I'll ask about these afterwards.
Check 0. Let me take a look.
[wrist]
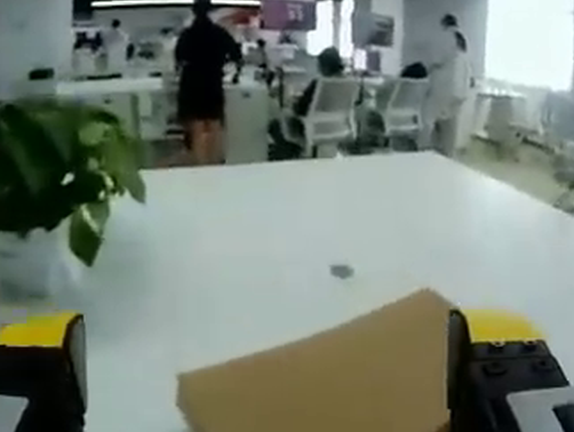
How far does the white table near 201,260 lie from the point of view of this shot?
That's 631 mm.

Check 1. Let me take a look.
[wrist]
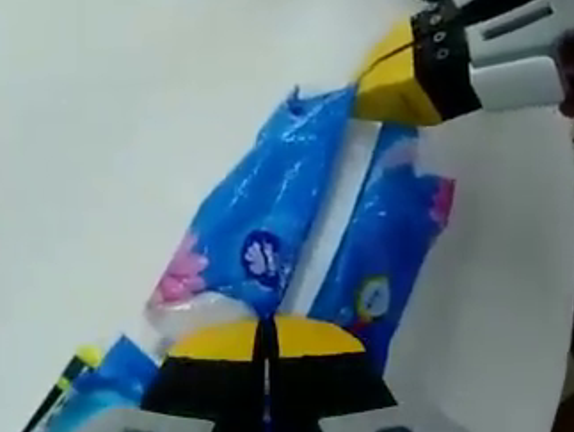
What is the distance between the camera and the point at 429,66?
It's 117 mm away.

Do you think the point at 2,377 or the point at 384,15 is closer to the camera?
The point at 2,377 is closer.

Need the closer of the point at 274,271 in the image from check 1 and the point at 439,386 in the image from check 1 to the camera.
The point at 274,271 in the image from check 1 is closer to the camera.

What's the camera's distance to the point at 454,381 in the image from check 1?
195 mm, roughly.

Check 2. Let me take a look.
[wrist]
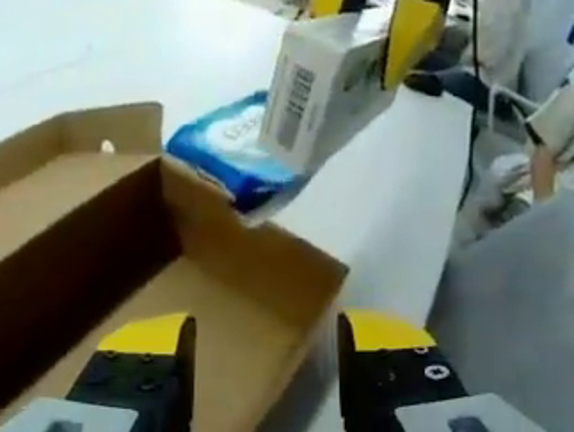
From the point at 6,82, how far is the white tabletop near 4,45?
I get 147 mm.

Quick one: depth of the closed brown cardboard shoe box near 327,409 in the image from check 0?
Approximately 276 mm.

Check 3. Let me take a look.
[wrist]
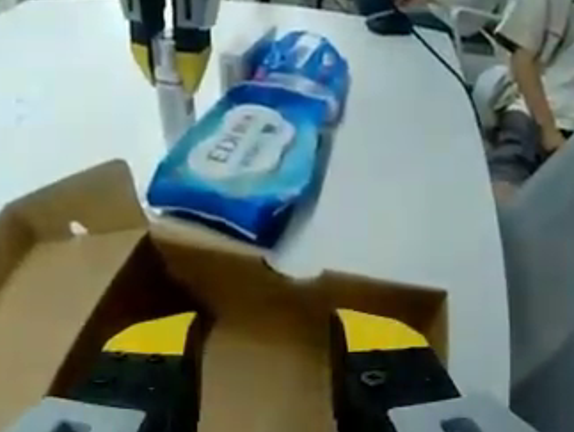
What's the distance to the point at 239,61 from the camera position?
385 mm, roughly.

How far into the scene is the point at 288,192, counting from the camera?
Maybe 290 mm.

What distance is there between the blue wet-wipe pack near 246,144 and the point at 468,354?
That's roughly 244 mm.

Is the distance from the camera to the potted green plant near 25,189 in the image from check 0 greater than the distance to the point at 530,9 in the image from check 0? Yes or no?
no

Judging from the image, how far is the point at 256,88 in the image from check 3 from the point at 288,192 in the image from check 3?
I'd say 145 mm.

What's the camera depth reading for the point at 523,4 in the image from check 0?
Approximately 3955 mm.

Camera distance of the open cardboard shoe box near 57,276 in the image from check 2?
Somewhere near 207 mm.

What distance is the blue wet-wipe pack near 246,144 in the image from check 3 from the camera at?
About 314 mm from the camera.

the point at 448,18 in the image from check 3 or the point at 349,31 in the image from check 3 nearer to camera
Going with the point at 349,31 in the image from check 3.

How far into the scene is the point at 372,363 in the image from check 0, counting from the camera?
I'd estimate 323 mm.

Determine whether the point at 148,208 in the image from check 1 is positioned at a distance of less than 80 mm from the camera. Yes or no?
no

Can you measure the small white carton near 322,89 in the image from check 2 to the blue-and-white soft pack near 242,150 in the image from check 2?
roughly 234 mm

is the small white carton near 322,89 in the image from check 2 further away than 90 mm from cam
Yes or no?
yes

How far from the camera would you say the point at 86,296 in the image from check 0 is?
Roughly 504 mm.

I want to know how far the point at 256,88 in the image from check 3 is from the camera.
The point at 256,88 in the image from check 3 sits about 373 mm away.

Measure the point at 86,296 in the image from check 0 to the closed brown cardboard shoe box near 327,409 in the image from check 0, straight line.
roughly 405 mm

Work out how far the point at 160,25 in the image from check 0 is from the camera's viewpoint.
Depth: 5295 mm.

